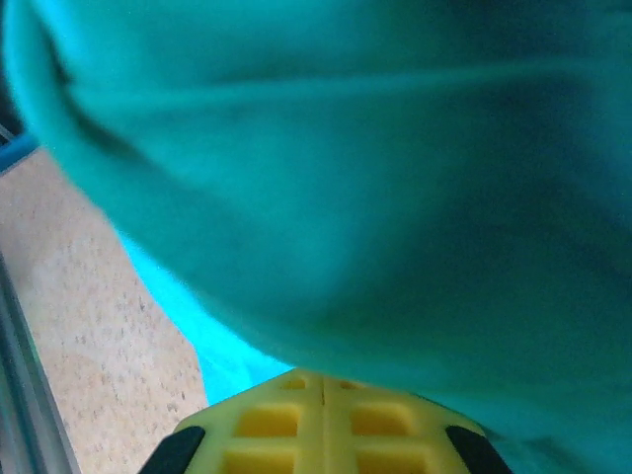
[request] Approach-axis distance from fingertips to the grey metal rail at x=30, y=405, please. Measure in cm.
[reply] Around 13.5 cm forward.
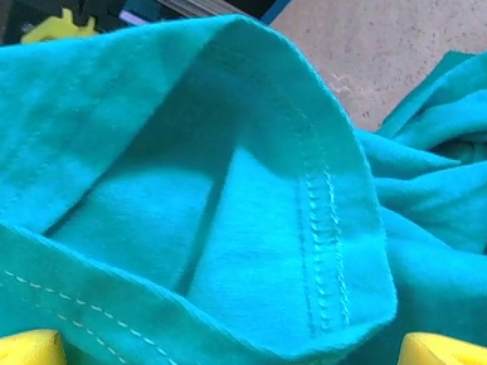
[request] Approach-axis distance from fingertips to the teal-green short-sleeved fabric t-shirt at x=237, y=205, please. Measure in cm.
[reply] Around 2.7 cm forward.
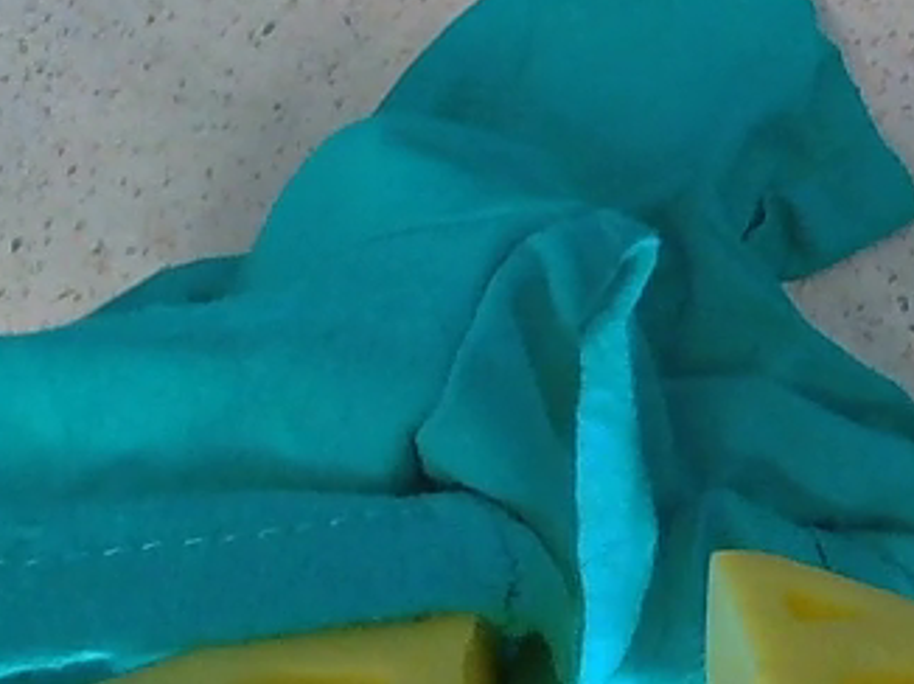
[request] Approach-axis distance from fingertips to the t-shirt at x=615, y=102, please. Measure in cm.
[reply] Around 25.3 cm forward.
